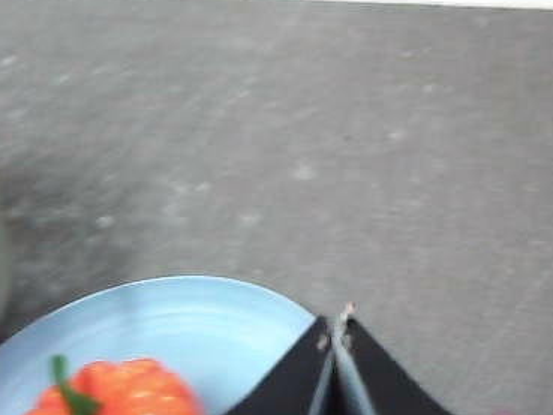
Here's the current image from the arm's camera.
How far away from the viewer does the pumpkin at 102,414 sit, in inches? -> roughly 11.2 in
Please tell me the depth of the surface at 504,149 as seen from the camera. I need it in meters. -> roughly 0.503 m
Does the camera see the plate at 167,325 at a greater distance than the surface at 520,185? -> no
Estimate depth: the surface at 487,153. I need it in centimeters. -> roughly 50.0 cm
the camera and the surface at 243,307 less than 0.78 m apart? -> yes
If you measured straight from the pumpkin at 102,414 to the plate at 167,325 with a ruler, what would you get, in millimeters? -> roughly 105 mm
